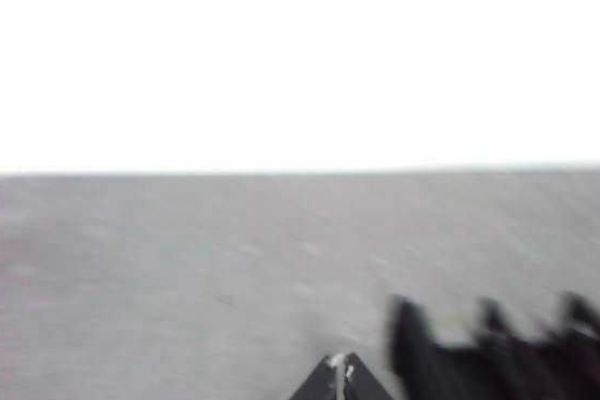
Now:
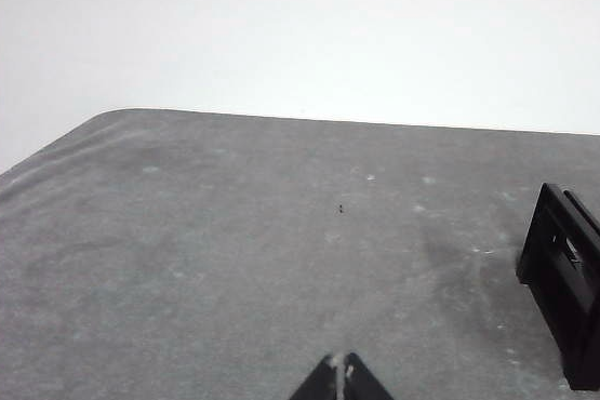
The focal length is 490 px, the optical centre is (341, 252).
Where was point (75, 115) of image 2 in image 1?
out of view
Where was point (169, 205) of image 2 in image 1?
[48, 320]
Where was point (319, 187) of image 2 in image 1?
[205, 271]
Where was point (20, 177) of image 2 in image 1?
out of view
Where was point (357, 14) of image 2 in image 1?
[227, 73]
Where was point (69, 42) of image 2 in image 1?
out of view
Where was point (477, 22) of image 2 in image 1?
[346, 76]
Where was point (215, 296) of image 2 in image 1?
out of view
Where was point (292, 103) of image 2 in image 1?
[172, 158]
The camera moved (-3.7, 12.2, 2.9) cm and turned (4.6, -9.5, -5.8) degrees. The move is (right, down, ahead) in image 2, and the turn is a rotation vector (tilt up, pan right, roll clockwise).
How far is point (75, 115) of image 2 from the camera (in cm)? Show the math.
Same point in image 1: out of view, so can't triangulate
Depth ~ 72.3 cm
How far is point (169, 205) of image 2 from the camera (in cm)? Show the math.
Same point in image 1: (48, 320)
Lens distortion: small
Without the rotation = (48, 320) rotated by (-4.6, 9.5, 5.8) degrees = (140, 329)
Shift in y = 329 - 205 = 124 px
Pixels from centre = 329 - 252 = 77 px
Depth = (focal length * move down - pixels from centre * move ahead) / shift = (490 * 12.2 - 77 * 2.9) / 124 = (5978 - 223.3) / 124 = 5754.7 / 124 = 46.4 cm
